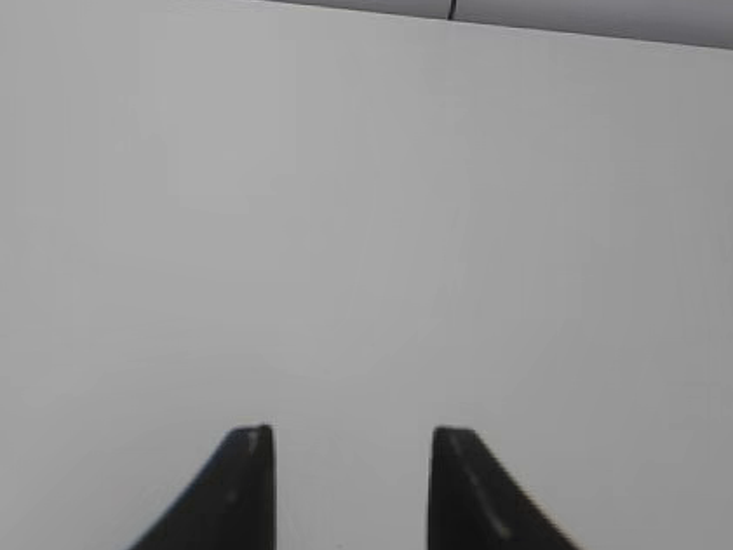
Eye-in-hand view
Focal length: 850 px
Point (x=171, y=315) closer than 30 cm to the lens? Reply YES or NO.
NO

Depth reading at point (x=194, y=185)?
50.8 cm

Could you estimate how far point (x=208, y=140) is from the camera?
54.0 cm

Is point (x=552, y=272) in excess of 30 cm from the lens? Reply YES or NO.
YES

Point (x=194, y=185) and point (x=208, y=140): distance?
4.5 cm

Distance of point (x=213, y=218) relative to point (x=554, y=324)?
20.1 cm

